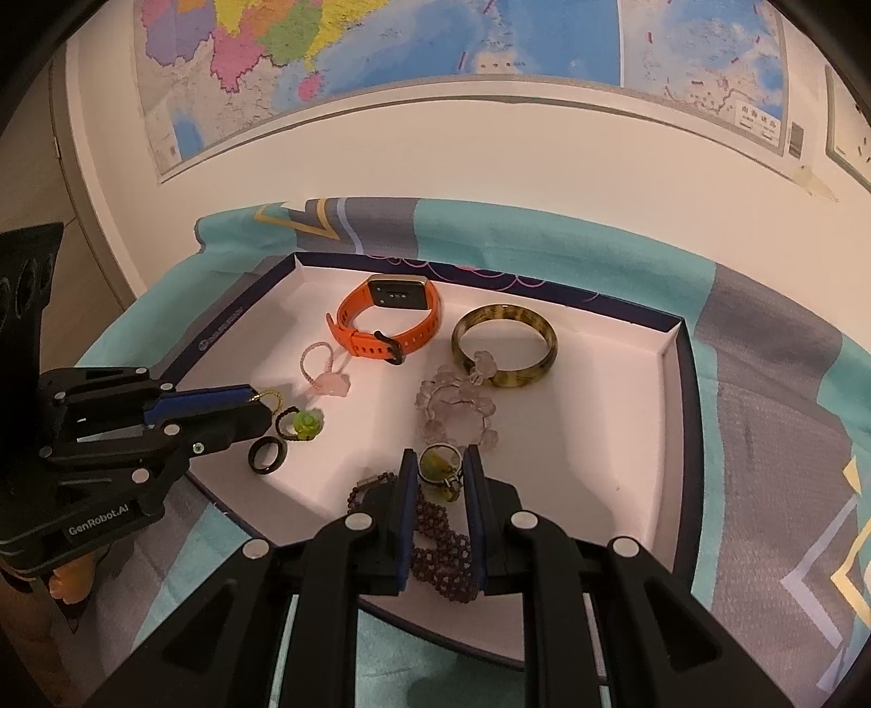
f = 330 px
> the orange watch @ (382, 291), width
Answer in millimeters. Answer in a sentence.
Side to side, the width of the orange watch @ (382, 291) is about 68 millimeters.
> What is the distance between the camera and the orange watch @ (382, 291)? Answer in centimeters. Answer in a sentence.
The distance between the lens and the orange watch @ (382, 291) is 21.8 centimeters.
